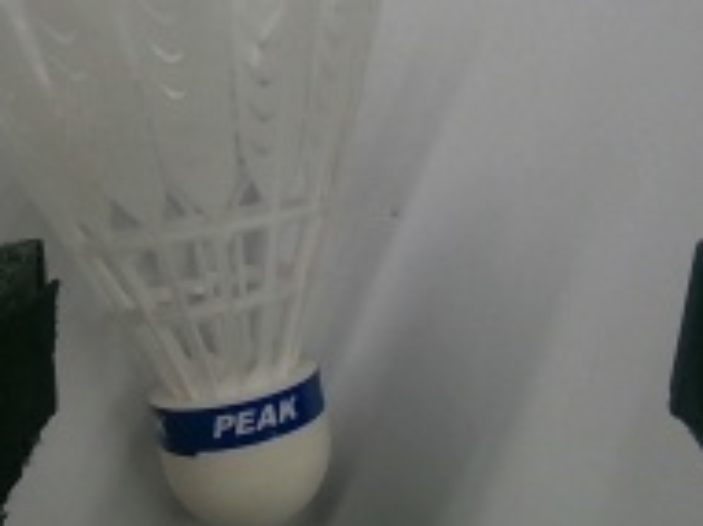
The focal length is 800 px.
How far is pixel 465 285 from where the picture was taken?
14.9 cm

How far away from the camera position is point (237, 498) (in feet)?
0.382

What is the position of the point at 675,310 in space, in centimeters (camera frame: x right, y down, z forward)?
(6.0, 0.9, 15.3)

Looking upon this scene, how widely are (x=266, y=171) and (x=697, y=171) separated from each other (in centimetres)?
9.5

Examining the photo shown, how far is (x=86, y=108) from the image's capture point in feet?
0.315

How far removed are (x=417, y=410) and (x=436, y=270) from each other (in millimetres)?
25

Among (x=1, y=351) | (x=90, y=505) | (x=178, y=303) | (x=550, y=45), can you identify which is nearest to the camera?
(x=1, y=351)

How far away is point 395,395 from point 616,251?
50 mm

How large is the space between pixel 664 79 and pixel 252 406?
0.106 m

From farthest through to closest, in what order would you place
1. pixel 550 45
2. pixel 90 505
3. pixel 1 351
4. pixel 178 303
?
pixel 550 45, pixel 90 505, pixel 178 303, pixel 1 351

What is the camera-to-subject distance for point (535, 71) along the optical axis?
158 mm

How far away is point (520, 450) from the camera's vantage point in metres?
0.145

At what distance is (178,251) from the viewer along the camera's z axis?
0.105 m

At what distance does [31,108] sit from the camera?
3.80 inches

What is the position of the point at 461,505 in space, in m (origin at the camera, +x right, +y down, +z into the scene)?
(0.019, 0.042, 0.142)

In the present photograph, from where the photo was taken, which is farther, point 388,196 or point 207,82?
point 388,196

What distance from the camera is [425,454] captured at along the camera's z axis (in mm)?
143

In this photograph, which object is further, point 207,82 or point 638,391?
point 638,391

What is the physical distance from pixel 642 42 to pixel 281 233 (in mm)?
94

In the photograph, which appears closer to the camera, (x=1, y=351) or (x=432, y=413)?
(x=1, y=351)

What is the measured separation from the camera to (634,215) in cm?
15.5

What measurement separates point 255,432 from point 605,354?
71 mm

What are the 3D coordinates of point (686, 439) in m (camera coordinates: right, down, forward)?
(0.060, 0.032, 0.149)
